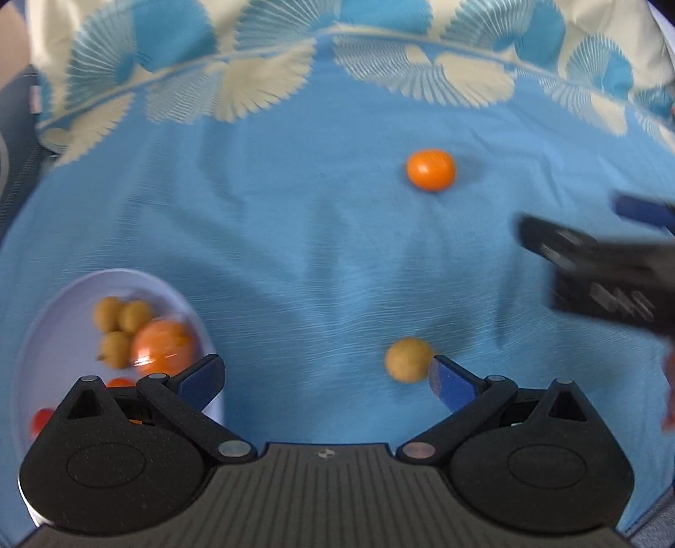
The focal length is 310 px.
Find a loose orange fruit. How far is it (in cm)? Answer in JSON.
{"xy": [430, 170], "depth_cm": 22.0}
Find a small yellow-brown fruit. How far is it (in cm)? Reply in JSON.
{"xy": [407, 359], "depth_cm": 16.6}
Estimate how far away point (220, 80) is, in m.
0.305
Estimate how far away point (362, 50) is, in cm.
31.6
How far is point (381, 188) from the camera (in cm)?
23.9
